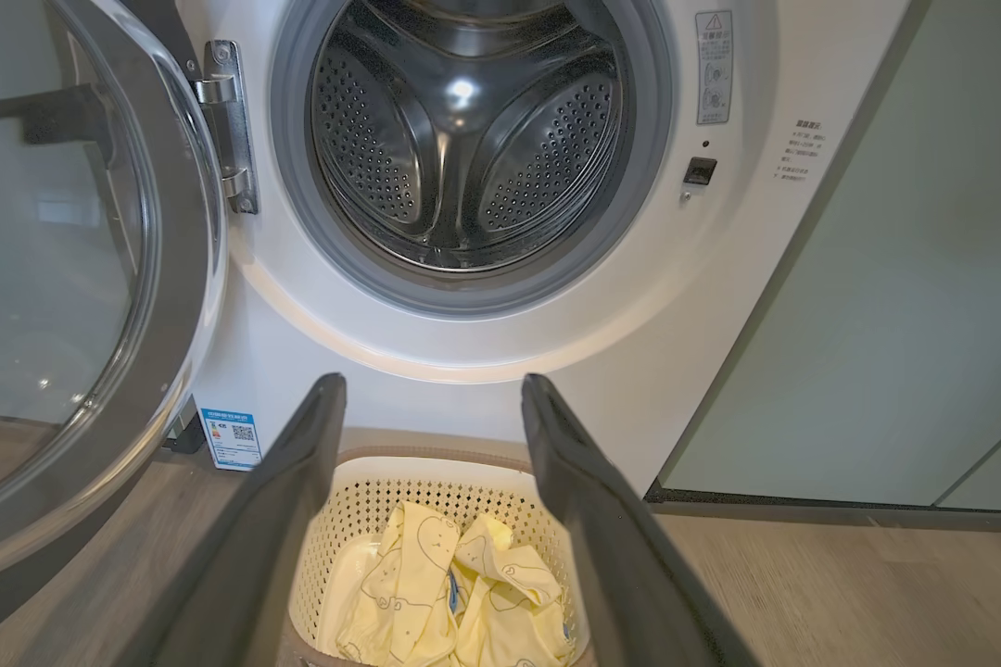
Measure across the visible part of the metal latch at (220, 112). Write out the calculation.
True size ≈ 13.8 cm
Edges: (211, 41), (234, 211)
Size in the image = sqrt((234 - 211)^2 + (211 - 41)^2) = 172 px
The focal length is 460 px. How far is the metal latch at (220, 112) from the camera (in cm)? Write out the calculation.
Distance = focal length * true size / size in the image = 460 * 13.8 / 172 = 36.9 cm
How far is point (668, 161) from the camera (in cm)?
37.3
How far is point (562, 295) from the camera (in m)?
0.455
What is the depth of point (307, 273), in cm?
45.8
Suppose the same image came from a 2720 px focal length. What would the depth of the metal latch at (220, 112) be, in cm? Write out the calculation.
Distance = focal length * true size / size in the image = 2720 * 13.8 / 172 = 218.2 cm
